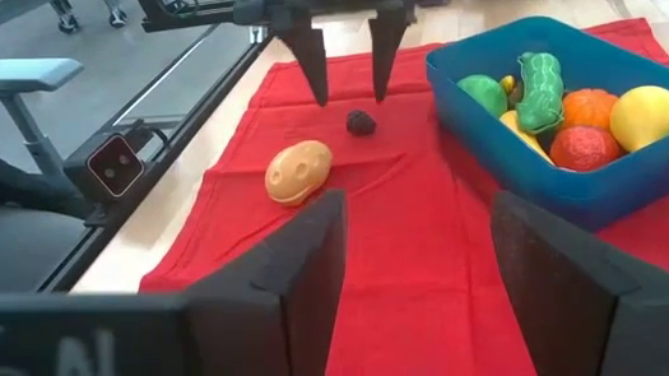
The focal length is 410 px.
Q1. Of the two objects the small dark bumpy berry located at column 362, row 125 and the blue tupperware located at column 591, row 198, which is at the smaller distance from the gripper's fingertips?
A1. The blue tupperware

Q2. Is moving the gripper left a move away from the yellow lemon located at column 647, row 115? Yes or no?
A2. Yes

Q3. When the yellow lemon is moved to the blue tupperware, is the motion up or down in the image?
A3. Down

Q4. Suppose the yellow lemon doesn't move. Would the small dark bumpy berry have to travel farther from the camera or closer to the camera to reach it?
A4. Closer

